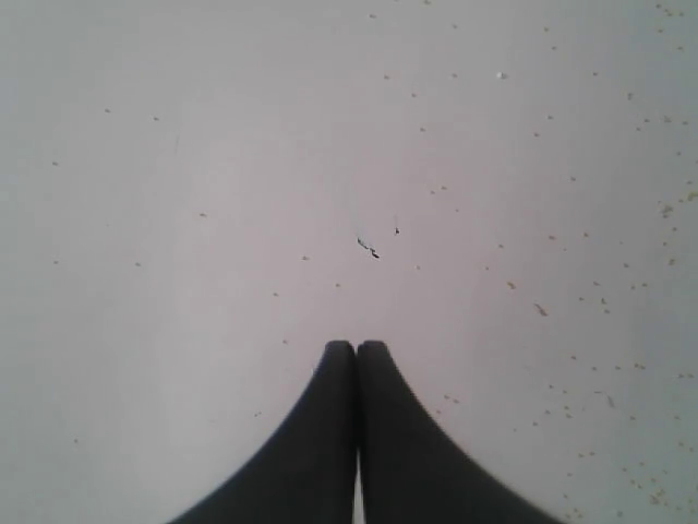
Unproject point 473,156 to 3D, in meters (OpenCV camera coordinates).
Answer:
(0.062, -0.040, 0.264)

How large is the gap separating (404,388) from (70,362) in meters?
0.243

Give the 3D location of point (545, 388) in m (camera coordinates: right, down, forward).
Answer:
(0.097, 0.073, 0.263)

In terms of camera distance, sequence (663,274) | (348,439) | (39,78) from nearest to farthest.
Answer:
1. (348,439)
2. (663,274)
3. (39,78)

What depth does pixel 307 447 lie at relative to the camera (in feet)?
0.250

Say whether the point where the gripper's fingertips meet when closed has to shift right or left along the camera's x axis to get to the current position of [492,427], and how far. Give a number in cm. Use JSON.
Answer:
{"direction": "right", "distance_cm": 7.0}

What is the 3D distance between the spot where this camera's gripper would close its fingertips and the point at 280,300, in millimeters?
156

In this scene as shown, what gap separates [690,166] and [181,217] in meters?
0.249

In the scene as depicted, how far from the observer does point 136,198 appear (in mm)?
276

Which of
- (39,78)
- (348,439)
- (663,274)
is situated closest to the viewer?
(348,439)

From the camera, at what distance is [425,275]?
26.6 cm

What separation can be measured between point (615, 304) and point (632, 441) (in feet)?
0.218

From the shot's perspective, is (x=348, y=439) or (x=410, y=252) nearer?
(x=348, y=439)

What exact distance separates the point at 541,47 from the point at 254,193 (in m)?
0.157

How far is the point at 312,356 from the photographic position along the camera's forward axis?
0.271 meters

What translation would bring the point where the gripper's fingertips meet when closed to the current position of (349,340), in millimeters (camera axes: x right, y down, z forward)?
(-1, 19, 150)

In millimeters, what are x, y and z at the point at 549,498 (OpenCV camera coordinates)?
(98, 126, 264)

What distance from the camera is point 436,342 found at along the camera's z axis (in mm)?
266

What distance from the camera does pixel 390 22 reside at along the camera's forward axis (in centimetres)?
26.6

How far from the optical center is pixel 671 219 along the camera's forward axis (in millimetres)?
258

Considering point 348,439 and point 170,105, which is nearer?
point 348,439

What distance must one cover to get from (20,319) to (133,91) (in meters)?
0.132

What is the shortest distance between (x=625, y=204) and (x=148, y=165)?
23.6cm

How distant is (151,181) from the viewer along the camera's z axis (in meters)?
0.275

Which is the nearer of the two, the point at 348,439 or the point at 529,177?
the point at 348,439

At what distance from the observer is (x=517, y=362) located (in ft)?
0.865

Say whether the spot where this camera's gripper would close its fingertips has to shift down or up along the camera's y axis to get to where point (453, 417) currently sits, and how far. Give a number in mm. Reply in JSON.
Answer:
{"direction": "down", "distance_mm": 57}
